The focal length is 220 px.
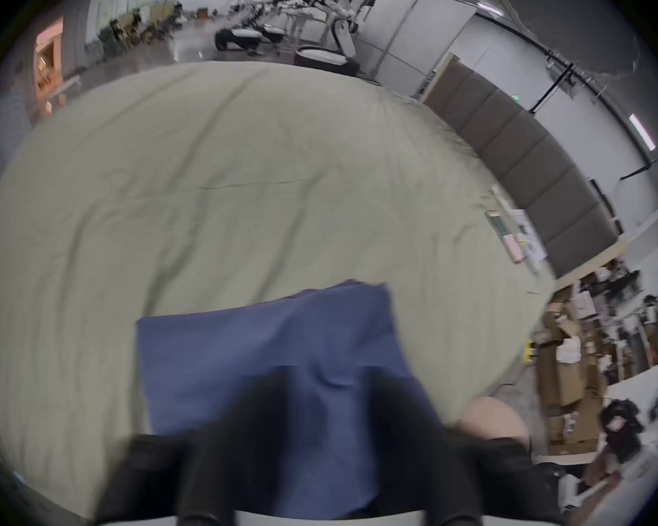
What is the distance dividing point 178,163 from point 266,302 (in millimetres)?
243

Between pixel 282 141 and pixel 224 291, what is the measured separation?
11.55 inches

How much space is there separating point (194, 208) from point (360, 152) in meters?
0.35

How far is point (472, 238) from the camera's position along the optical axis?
0.44 meters

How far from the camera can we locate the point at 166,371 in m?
0.11

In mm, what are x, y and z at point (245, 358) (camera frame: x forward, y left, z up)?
(121, 53, -59)

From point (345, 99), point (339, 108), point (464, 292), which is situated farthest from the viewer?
point (345, 99)

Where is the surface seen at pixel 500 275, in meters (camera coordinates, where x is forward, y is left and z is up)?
(0.411, -0.406, -0.023)

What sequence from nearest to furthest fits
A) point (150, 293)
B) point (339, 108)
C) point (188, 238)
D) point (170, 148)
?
point (150, 293) < point (188, 238) < point (170, 148) < point (339, 108)

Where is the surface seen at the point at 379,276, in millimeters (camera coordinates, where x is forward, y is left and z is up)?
(266, -62, -16)

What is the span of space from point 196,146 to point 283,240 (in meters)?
0.23

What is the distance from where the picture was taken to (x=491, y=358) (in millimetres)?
267

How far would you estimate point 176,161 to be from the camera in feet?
0.80

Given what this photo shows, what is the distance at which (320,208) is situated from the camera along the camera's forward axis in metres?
0.29

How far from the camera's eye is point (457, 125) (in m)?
0.81

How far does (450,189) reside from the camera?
53.6 centimetres

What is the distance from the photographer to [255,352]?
4.86 inches

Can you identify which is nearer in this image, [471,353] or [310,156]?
[471,353]

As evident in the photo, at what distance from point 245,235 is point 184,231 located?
0.07 m

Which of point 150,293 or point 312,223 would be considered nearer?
point 150,293

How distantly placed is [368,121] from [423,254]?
503 mm

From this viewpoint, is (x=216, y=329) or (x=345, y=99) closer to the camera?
(x=216, y=329)

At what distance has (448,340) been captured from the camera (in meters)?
0.25
